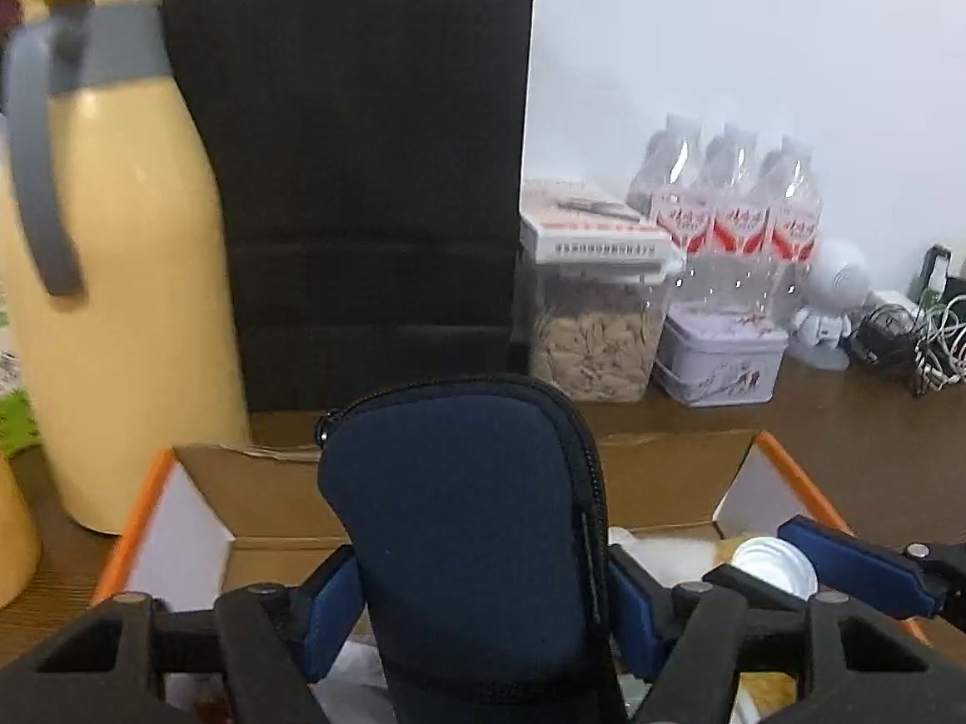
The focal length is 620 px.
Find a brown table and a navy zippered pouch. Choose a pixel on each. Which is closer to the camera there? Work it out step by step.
Brown table: at (862, 451), depth ~ 44.5 cm
Navy zippered pouch: at (470, 543), depth ~ 12.2 cm
Depths: 12.2 < 44.5
Answer: navy zippered pouch
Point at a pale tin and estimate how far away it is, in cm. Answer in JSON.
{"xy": [720, 351], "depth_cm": 46.8}
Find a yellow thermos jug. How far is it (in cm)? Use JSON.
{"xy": [129, 318], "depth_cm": 26.5}
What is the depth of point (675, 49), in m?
0.464
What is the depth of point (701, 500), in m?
0.348
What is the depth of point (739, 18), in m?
0.451
